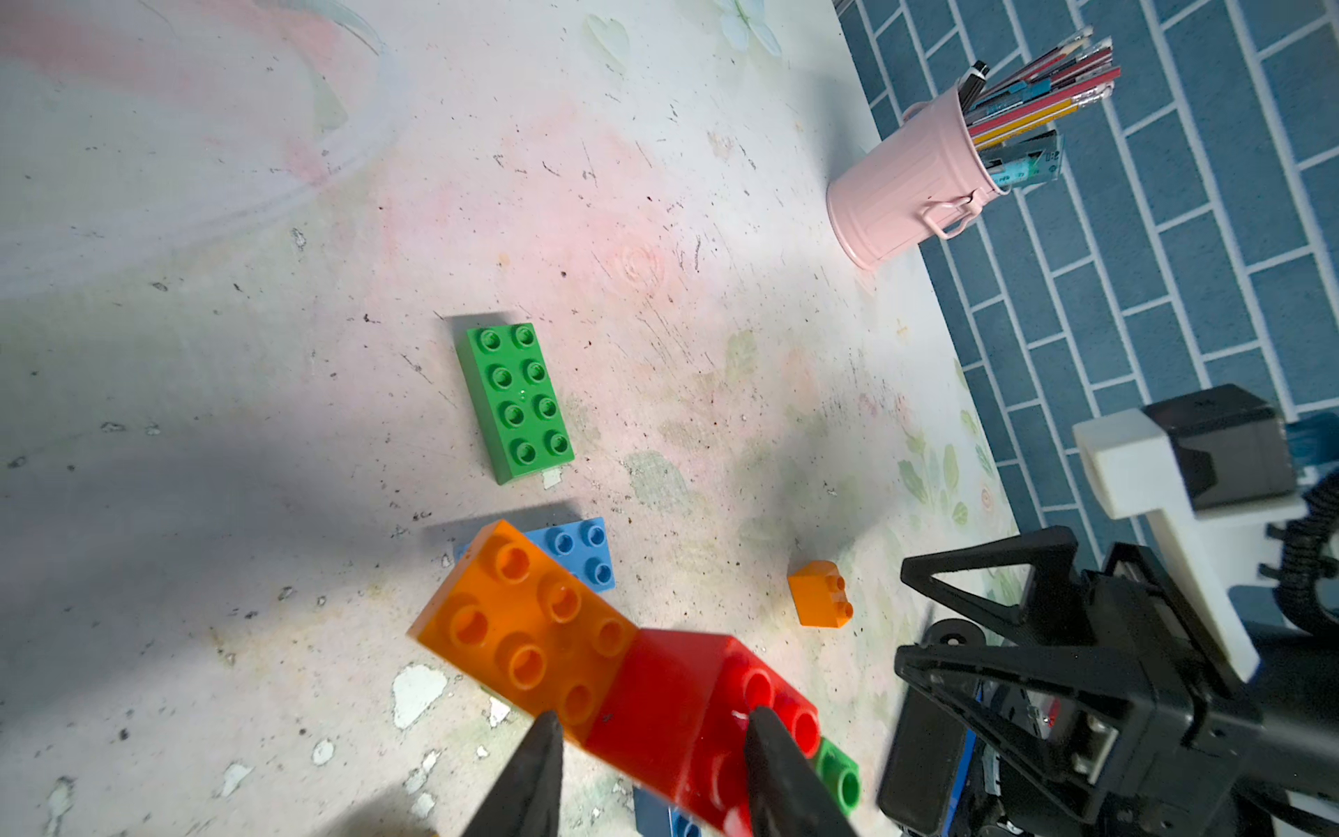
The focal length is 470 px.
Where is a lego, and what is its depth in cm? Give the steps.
Pixel: (515, 402)
Opposite edges: (475, 410), (552, 386)
Size in pixels = √((552 − 475)² + (410 − 386)²) = 81 px
Physical size ≈ 3.5 cm
Distance from the camera = focal length × physical size / size in pixels = 470 × 3.5 / 81 = 20.3 cm
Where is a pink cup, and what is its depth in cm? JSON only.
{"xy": [906, 197], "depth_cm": 39.4}
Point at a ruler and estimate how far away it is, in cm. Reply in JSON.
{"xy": [1029, 163], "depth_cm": 37.9}
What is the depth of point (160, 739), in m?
0.142
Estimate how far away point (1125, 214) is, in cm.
47.5
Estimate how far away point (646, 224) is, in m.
0.301
